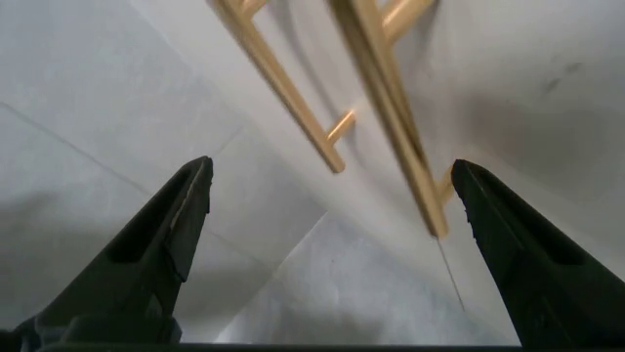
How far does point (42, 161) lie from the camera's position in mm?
470

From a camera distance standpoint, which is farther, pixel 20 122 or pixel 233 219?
pixel 233 219

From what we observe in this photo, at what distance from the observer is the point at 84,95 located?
1.516ft

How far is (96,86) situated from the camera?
46.6 cm

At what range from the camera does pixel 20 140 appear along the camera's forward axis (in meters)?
0.446

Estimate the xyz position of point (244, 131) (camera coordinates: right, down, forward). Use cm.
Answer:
(-13.4, -8.7, 63.8)

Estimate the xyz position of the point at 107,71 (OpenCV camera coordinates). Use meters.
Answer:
(-0.298, -0.151, 0.463)

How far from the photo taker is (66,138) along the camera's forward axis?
475 millimetres

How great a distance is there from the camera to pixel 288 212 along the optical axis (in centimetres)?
80.6

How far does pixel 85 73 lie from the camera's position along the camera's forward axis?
1.476ft

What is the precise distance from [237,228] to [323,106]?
542 mm

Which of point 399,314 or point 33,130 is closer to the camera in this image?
point 33,130

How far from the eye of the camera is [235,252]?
29.98 inches

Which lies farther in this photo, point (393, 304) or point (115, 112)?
point (393, 304)

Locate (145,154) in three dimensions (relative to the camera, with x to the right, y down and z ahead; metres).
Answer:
(-0.285, -0.034, 0.545)

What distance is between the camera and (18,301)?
1.746 feet

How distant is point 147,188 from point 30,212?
0.542ft

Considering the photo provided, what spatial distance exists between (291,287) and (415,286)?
32.4 cm

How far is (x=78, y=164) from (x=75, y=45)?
0.179 metres

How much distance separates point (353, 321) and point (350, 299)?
0.047m

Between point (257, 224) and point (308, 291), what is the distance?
22.6 cm
